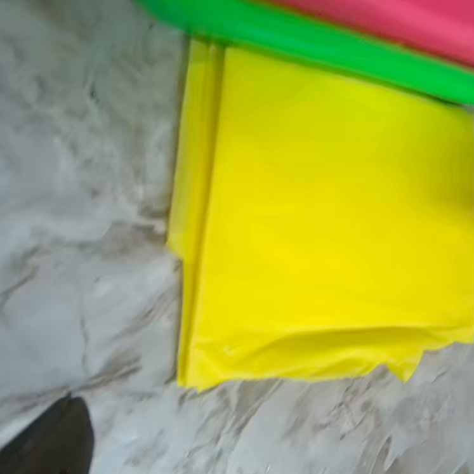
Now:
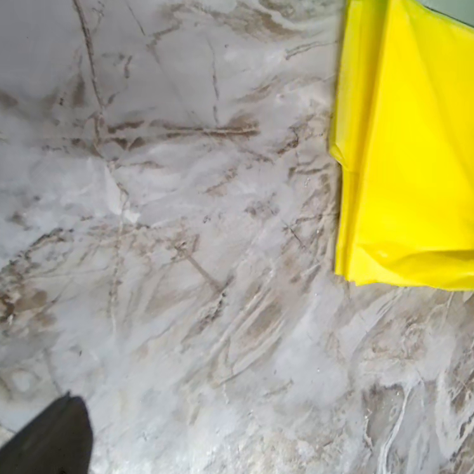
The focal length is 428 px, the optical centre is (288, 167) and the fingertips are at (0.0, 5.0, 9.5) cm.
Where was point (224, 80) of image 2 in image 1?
[95, 320]
